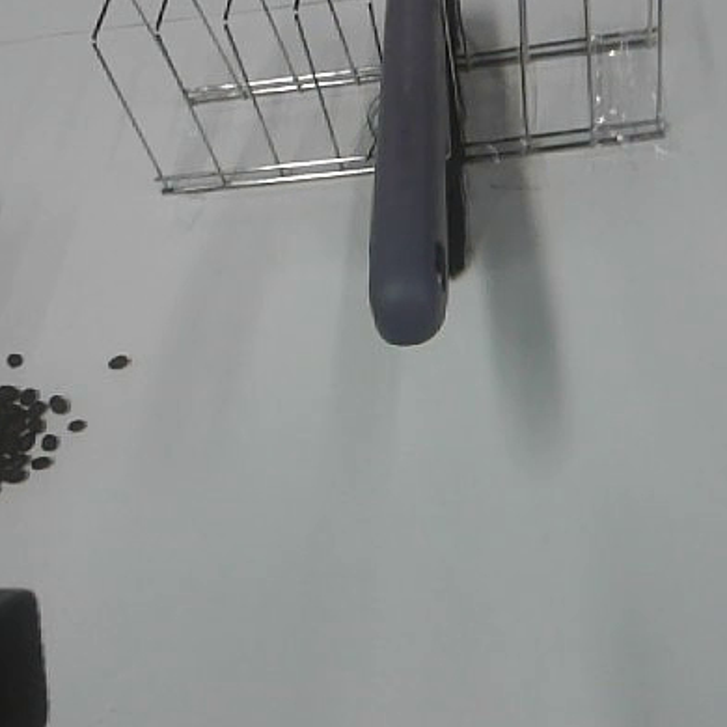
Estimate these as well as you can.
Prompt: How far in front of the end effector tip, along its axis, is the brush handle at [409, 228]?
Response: About 9.4 inches

